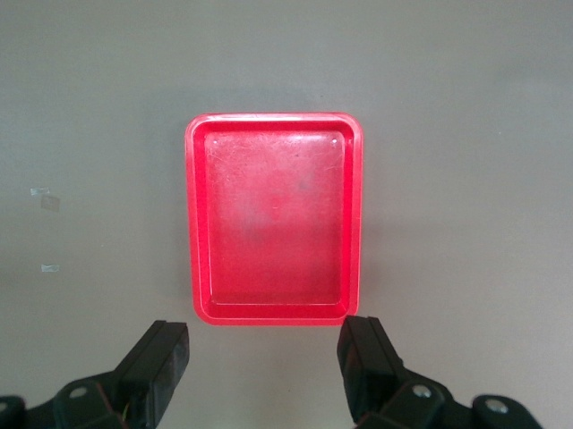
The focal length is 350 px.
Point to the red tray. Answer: (x=273, y=224)
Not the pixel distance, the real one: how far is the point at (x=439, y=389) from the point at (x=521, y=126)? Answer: 20.8 inches
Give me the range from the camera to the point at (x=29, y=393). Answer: 24.7 inches
